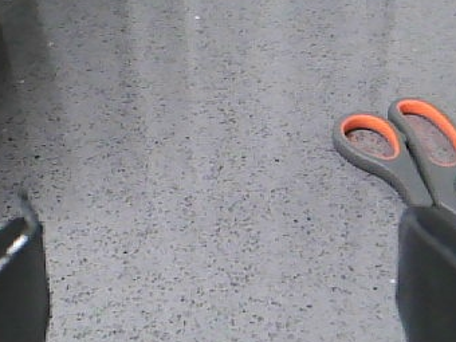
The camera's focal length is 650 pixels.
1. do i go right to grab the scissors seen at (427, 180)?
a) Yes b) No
a
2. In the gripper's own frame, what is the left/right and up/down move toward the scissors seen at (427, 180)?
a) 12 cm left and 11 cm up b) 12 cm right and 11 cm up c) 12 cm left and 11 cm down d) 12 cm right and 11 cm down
d
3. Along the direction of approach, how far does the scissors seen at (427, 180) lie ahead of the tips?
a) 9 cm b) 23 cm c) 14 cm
b
